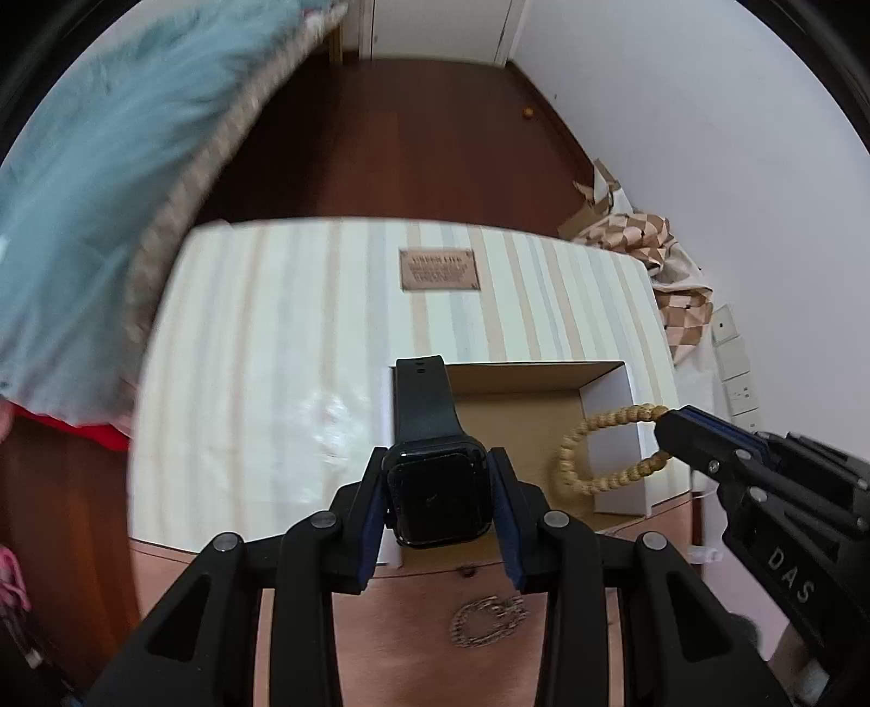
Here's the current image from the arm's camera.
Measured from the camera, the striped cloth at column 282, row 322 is 27 centimetres away.
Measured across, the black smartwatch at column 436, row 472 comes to 3 centimetres.
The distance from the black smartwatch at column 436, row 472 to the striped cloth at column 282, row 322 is 23 centimetres.
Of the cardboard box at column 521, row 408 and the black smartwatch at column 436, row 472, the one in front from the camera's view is the black smartwatch.
